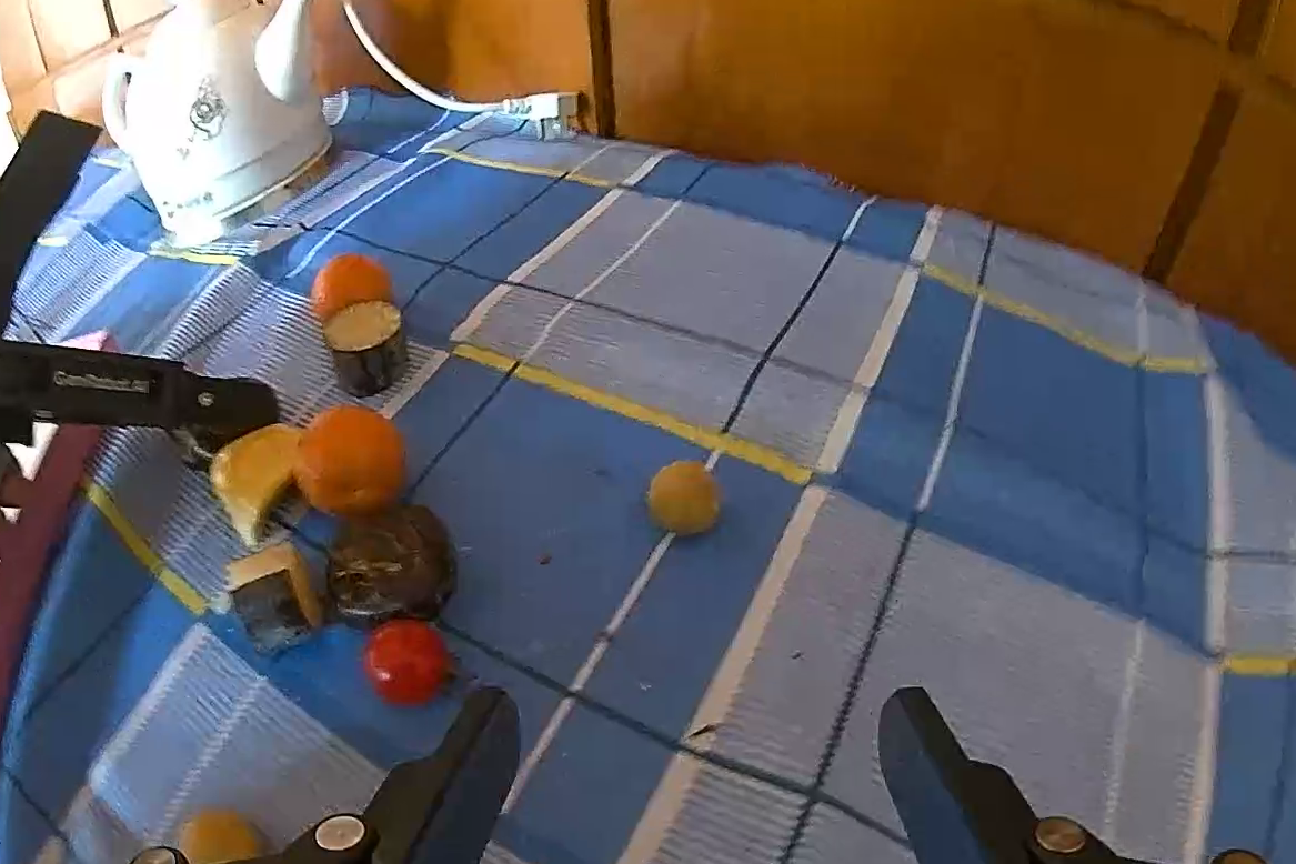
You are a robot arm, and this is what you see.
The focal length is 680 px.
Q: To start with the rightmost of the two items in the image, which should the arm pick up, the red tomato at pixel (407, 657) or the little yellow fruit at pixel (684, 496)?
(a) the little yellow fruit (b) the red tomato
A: a
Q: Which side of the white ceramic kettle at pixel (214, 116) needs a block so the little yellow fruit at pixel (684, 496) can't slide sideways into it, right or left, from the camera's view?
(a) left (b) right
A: b
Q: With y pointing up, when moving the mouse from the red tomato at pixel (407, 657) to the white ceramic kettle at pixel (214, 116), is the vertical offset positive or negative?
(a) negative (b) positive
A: b
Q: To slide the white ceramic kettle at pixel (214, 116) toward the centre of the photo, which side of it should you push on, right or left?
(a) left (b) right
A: a
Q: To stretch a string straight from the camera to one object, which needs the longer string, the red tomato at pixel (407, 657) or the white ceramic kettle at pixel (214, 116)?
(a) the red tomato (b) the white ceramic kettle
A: b
